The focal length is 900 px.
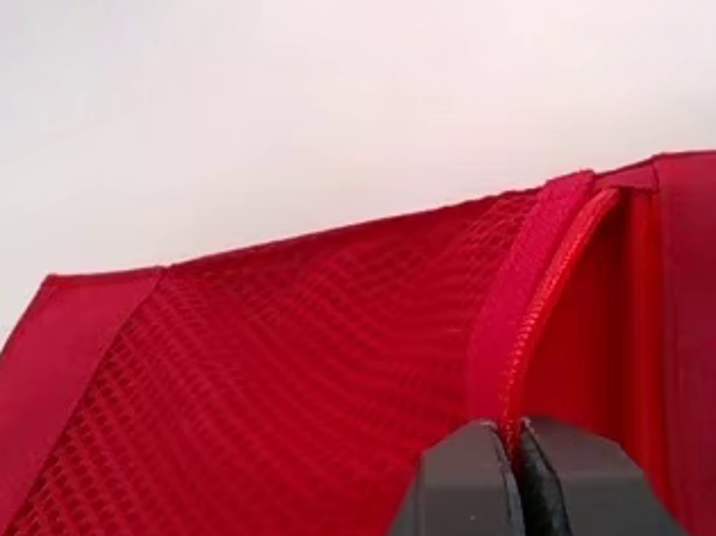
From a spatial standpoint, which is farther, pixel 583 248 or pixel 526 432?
pixel 583 248

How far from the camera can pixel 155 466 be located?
0.150 metres

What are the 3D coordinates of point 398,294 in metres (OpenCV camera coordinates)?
(0.007, 0.005, 0.158)

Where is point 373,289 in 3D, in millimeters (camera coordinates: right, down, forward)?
(3, 4, 163)

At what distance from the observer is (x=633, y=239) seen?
13.3 centimetres

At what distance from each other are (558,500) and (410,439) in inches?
2.29

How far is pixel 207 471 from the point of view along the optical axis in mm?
145

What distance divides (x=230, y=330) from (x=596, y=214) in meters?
0.074

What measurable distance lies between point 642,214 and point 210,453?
7.9 centimetres

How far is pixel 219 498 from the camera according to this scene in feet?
0.457

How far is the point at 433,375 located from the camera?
5.30 inches

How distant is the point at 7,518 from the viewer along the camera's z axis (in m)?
0.152

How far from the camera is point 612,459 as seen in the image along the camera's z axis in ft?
0.257

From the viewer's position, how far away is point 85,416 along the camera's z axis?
167mm

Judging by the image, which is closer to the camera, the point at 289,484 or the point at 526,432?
the point at 526,432

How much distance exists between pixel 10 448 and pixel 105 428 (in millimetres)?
20

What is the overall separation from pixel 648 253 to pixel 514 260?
0.020 m

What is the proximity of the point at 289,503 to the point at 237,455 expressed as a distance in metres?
0.015

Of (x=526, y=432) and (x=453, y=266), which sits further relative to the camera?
(x=453, y=266)

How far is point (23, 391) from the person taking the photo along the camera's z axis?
0.181 meters

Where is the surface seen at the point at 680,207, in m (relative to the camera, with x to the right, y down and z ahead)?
(0.050, -0.009, 0.135)
